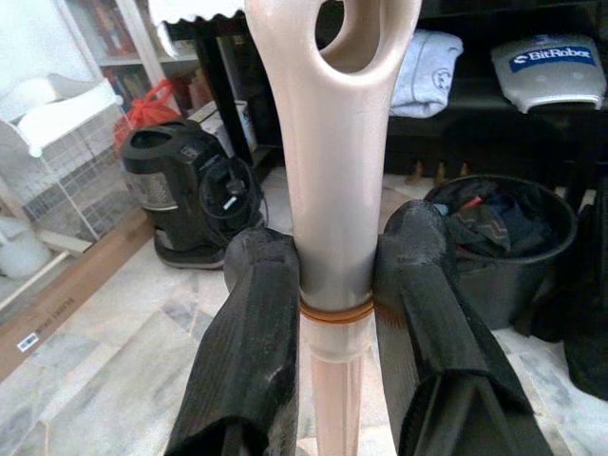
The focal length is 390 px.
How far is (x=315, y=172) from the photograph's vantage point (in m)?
0.078

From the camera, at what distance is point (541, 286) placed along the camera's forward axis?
910 millimetres

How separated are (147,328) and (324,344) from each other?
3.665 ft

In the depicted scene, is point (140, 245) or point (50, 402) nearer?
point (50, 402)

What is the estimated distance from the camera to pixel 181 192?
1.059 m

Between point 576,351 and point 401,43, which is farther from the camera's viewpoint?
point 576,351

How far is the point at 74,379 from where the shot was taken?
3.311 ft

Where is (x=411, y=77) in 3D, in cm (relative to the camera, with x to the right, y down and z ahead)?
(22.2, -32.1, 84.2)

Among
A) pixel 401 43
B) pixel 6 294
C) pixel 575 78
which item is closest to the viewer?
pixel 401 43

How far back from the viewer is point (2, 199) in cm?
133.6

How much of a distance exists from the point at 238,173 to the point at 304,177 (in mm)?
1054

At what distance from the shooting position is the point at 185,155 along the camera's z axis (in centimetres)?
102.4

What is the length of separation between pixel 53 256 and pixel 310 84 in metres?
1.592

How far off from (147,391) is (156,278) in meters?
0.389

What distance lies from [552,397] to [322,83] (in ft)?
3.163

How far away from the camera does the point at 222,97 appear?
1246 millimetres

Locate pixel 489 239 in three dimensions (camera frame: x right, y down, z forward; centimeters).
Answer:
(36.6, 2.8, 78.9)

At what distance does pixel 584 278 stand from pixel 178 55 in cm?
115.7

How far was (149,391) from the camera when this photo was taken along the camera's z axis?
0.946 m

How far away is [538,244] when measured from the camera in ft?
2.582

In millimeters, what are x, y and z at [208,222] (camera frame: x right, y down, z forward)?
(-279, -9, 1079)

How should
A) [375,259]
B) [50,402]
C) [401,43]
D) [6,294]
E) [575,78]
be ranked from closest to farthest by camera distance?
[401,43] < [375,259] < [575,78] < [50,402] < [6,294]

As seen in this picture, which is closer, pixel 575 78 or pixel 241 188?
pixel 575 78
